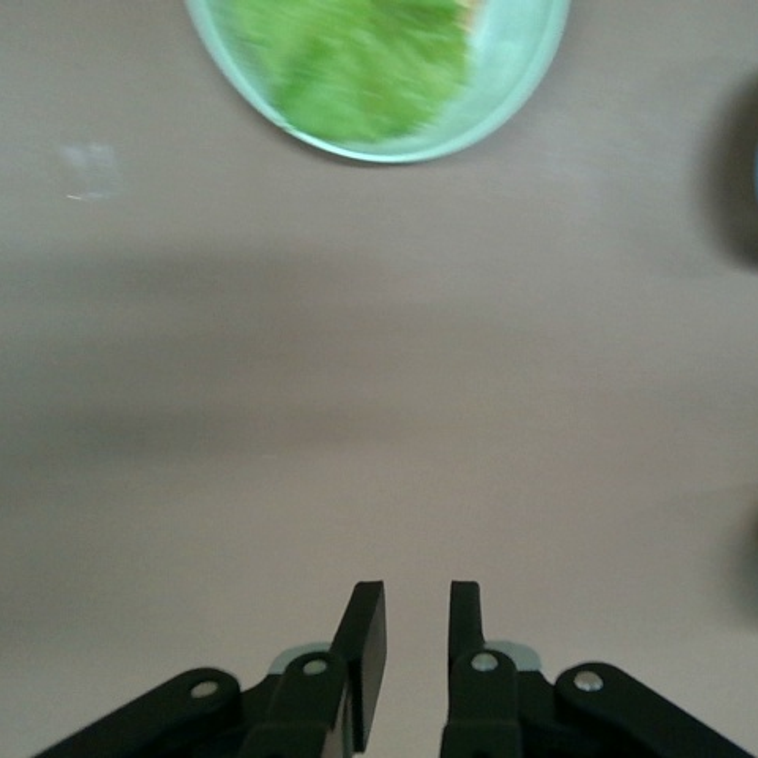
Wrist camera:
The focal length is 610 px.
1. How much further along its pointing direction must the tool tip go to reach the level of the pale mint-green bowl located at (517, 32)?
approx. 0.202 meters
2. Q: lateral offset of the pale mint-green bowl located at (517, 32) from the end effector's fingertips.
right: 0.044 meters
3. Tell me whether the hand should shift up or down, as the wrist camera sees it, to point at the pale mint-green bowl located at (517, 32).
up
